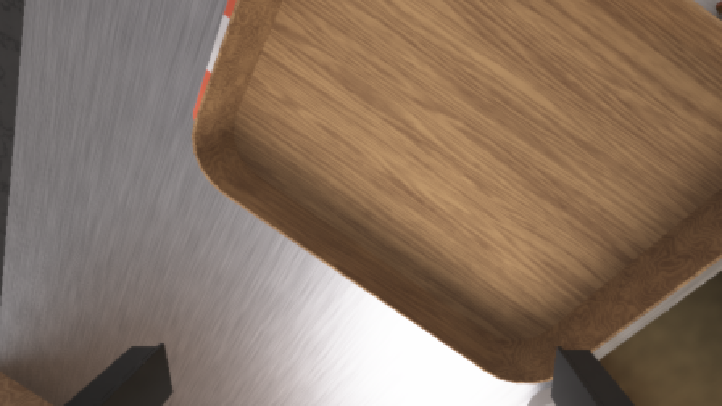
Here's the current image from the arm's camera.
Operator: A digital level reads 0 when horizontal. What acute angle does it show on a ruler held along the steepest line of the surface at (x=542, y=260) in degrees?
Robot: 0
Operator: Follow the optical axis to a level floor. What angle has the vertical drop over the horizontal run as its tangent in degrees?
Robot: 62
